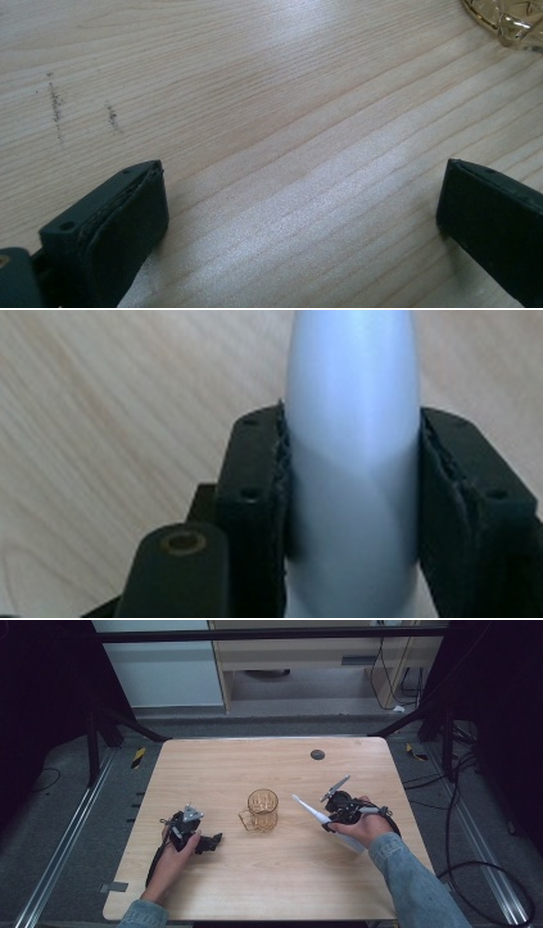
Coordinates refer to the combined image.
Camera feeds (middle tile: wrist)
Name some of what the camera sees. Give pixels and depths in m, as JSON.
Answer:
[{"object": "toothbrush handle", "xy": [351, 419], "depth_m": 0.090}]

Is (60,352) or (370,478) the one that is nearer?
(370,478)

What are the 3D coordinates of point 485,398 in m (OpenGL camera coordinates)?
(0.060, 0.018, -0.153)

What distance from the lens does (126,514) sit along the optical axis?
15.8cm

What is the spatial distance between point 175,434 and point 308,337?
0.074 metres

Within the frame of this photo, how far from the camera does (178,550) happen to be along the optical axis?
74mm

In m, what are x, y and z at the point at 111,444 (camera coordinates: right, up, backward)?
(-0.045, 0.006, -0.158)

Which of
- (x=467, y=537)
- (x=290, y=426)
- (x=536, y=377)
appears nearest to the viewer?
(x=467, y=537)

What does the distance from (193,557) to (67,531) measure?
10.0 cm

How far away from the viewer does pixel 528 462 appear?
0.498ft

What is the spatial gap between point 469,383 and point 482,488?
8.6 cm

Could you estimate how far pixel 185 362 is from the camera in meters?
0.157

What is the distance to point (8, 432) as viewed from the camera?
160 mm

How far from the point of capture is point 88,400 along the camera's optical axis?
0.159m

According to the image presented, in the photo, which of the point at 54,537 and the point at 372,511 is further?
the point at 54,537

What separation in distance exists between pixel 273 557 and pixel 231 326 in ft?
0.310

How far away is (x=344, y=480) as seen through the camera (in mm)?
91

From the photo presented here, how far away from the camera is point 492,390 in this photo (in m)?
0.152
